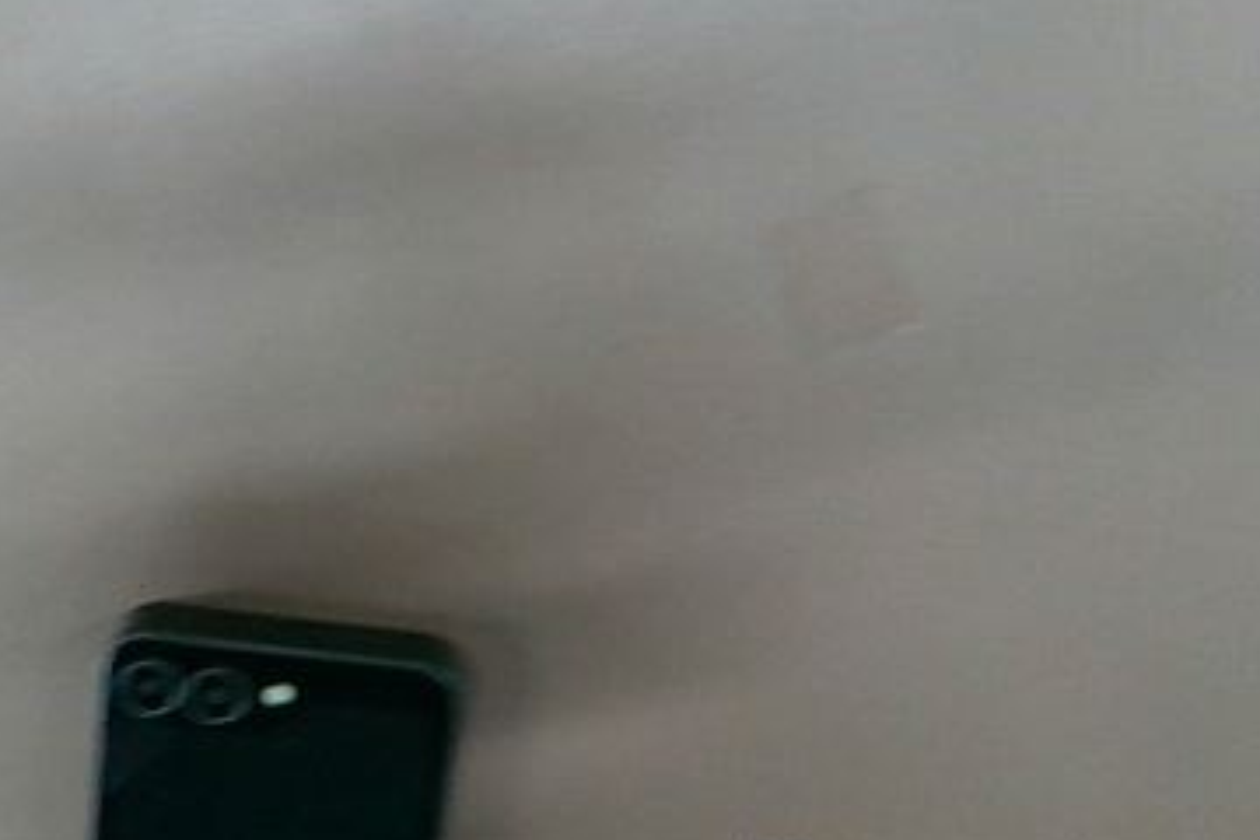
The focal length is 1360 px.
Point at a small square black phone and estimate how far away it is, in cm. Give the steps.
Position in the image: (271, 810)
Opposite edges: (96, 789), (444, 827)
Span in pixels = √((444 − 96)² + (827 − 789)²) = 350 px
True span ≈ 7.0 cm
Depth = focal length × true span ÷ span in pixels = 1360 × 7.0 ÷ 350 = 27.2 cm
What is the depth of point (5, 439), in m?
0.269
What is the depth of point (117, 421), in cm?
26.8
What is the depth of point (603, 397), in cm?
26.7
